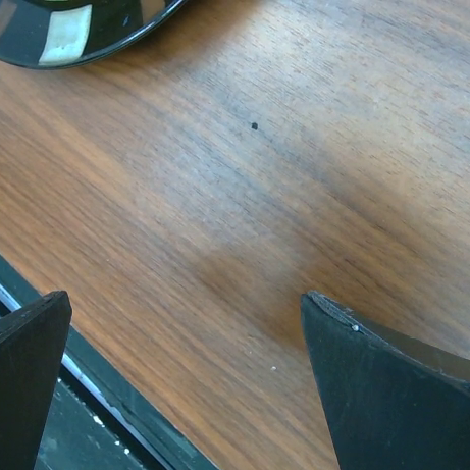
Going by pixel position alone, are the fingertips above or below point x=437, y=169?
below
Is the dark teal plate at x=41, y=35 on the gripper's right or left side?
left
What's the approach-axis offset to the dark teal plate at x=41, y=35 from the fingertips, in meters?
0.120
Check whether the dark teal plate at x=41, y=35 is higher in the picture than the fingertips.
yes
